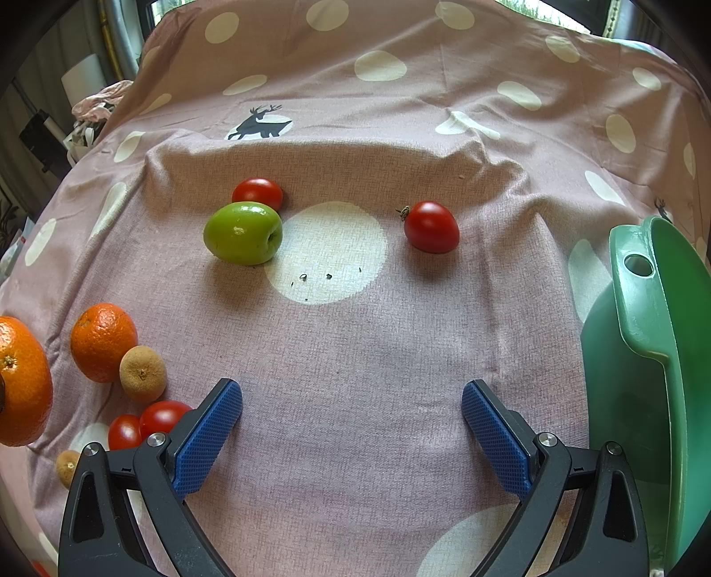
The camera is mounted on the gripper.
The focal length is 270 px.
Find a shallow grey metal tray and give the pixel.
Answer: Can't see any shallow grey metal tray.
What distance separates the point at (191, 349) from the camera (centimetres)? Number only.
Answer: 11.9
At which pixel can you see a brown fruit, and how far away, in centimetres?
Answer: (142, 374), 9.4 centimetres
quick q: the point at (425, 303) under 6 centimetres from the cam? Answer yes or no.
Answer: No.
